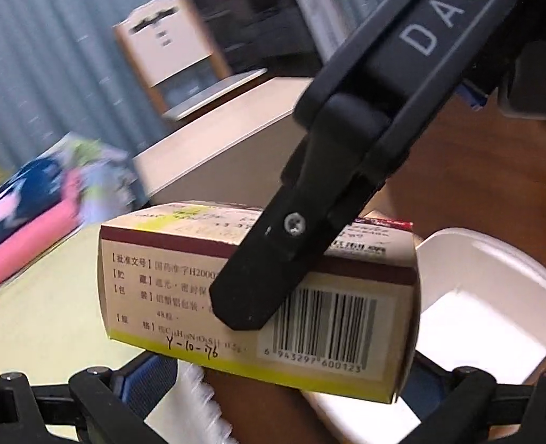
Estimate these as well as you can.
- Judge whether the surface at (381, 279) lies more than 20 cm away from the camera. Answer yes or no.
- no
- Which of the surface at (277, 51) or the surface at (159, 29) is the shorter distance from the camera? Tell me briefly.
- Should be the surface at (159, 29).
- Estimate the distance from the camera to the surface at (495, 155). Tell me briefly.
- Around 120 cm.
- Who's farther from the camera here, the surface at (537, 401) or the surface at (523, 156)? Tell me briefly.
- The surface at (523, 156), it's more distant.
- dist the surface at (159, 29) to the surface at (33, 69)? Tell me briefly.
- They're about 62 cm apart.
